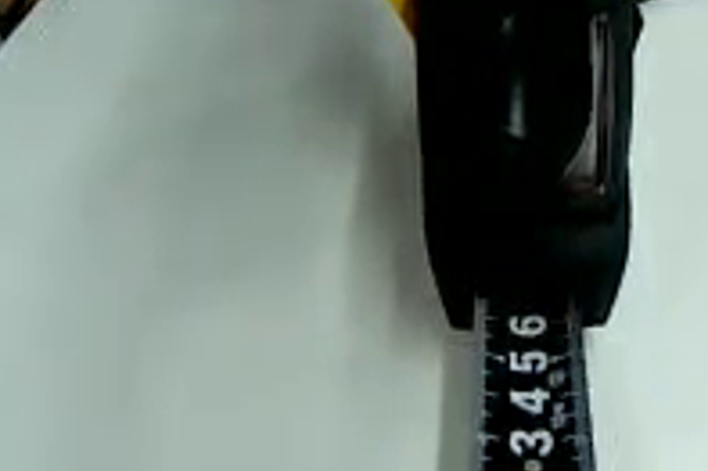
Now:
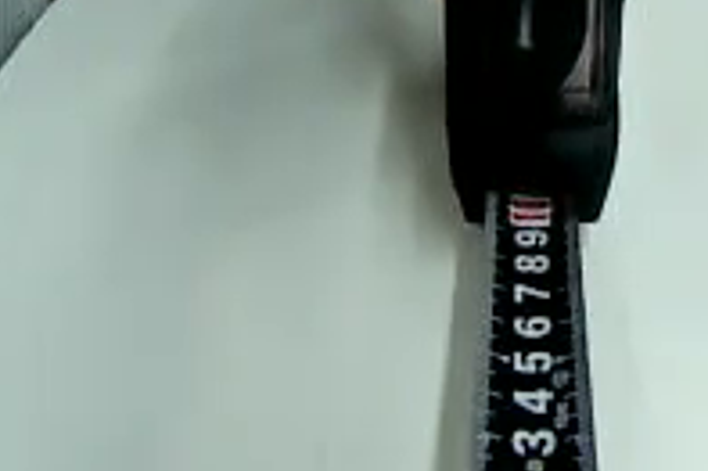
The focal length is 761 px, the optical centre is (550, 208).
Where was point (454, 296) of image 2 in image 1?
[436, 383]
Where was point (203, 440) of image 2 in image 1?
out of view
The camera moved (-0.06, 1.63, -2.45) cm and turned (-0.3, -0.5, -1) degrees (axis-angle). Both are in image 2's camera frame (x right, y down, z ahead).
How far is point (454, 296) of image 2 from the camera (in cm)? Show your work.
Match in image 1: (436, 383)
Lens distortion: small
Without the rotation = (436, 383) rotated by (0.3, 0.5, 1) degrees = (440, 377)
Shift in y = 377 - 296 = 81 px
Pixels from centre = 377 - 208 = 169 px
Depth = (focal length · move down - pixels from centre · move ahead) / shift = (761 · 1.63 - 169 · (-2.45)) / 81 = (1240.43 - (-414.05)) / 81 = 1654.48 / 81 = 20.4 cm
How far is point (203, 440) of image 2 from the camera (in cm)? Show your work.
Match in image 1: out of view, so can't triangulate
Depth ≈ 16.3 cm
